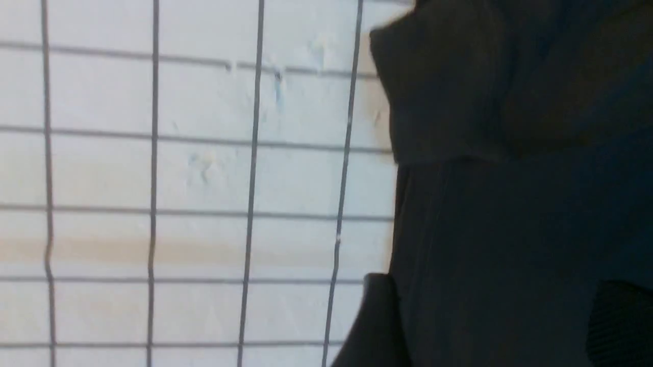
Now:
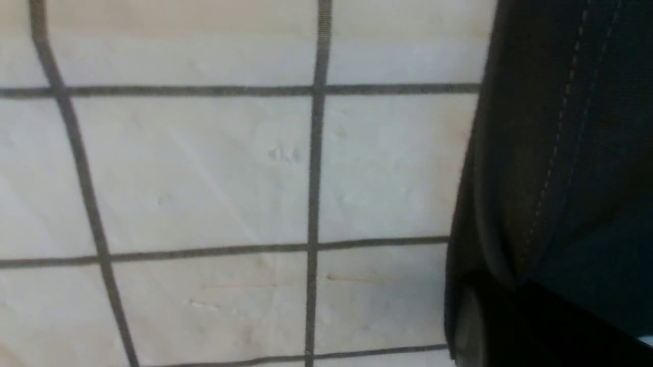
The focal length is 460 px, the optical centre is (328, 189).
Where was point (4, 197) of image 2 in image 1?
[212, 321]
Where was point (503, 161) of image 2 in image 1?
[405, 313]
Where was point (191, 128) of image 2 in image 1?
[287, 297]
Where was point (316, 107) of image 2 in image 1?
[334, 290]
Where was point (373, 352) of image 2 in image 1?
out of view
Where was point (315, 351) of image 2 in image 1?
out of view
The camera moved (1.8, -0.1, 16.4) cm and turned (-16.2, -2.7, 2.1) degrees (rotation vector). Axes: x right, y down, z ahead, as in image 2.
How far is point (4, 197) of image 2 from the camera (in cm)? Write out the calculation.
Match in image 1: (212, 321)
Lens distortion: small
Without the rotation = (212, 321) rotated by (16.2, 2.7, -2.1) degrees = (241, 190)
Disparity in x = 241 - 4 = 237 px
Pixels from centre = 241 - 328 = -87 px
Depth = (focal length * move right - pixels from centre * move ahead) / disparity = (460 * 1.8 - (-87) * 16.4) / 237 = (828 - (-1426.8)) / 237 = 2254.8 / 237 = 9.5 cm
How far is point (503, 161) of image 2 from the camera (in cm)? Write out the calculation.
Match in image 1: (405, 313)
Lens distortion: small
Without the rotation = (405, 313) rotated by (16.2, 2.7, -2.1) degrees = (427, 177)
Disparity in x = 427 - 503 = -76 px
Pixels from centre = 427 - 328 = 99 px
Depth = (focal length * move right - pixels from centre * move ahead) / disparity = (460 * 1.8 - 99 * 16.4) / (-76) = (828 - 1623.6) / (-76) = -795.6 / (-76) = 10.5 cm
